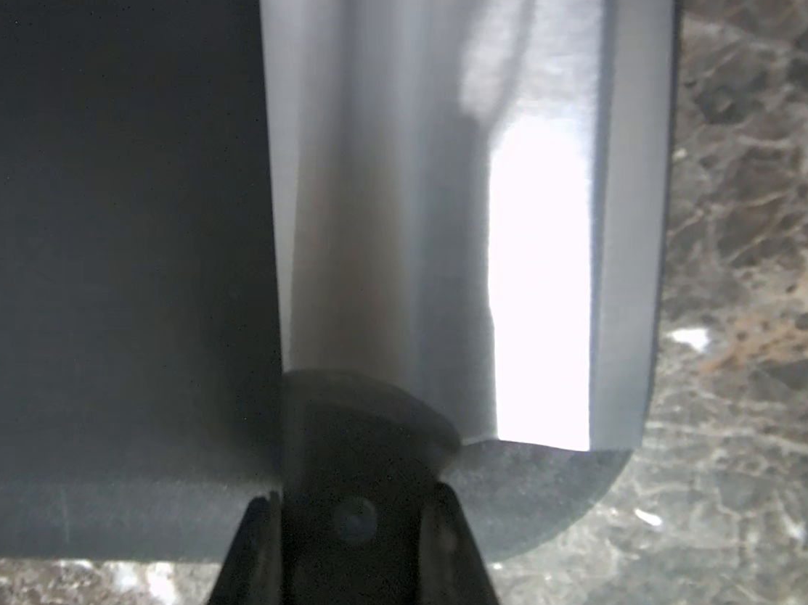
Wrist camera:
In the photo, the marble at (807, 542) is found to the right of the gripper.
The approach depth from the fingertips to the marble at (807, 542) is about 0.008 m.
